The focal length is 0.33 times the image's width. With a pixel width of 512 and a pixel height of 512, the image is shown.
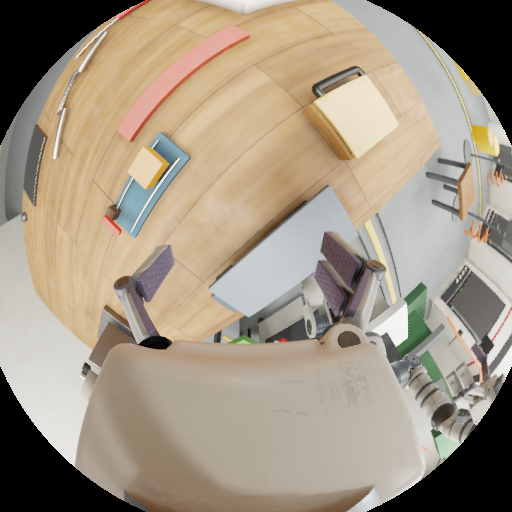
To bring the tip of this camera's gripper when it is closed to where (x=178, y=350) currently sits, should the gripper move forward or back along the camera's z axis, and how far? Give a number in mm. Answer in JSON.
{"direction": "back", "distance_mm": 93}

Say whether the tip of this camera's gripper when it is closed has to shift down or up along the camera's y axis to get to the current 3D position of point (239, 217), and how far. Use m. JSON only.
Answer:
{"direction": "up", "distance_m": 0.067}

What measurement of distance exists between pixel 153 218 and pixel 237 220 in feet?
0.549

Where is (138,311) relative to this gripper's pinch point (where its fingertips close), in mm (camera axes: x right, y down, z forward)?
(-46, 26, -69)

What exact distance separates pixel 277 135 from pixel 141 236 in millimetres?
324

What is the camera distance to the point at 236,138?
0.224 meters

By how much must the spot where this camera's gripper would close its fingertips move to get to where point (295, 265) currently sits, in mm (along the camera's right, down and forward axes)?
(70, 16, 127)

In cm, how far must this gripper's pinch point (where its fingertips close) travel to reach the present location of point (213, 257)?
21.1

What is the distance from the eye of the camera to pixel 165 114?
186 mm

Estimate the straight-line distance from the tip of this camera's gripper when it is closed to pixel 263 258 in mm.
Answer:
119

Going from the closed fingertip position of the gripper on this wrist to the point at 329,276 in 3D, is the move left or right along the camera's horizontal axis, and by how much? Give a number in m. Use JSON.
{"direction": "right", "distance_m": 0.062}

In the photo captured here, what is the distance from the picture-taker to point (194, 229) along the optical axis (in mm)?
297

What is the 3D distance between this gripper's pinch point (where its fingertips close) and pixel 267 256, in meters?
0.119

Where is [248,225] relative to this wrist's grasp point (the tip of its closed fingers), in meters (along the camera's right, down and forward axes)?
(-0.006, -0.054, 0.169)

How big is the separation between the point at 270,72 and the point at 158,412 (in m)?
0.372

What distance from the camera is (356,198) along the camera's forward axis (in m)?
0.278

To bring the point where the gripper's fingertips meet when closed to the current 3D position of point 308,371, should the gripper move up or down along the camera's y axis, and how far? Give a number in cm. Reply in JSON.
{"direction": "down", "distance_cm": 2.7}

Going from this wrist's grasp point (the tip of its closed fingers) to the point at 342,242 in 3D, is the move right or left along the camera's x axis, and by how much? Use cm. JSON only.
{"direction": "right", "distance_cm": 6.6}

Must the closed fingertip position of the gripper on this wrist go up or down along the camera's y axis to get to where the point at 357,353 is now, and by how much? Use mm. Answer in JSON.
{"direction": "down", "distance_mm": 26}

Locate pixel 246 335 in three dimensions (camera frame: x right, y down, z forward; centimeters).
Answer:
(-7.0, 58.4, 113.9)
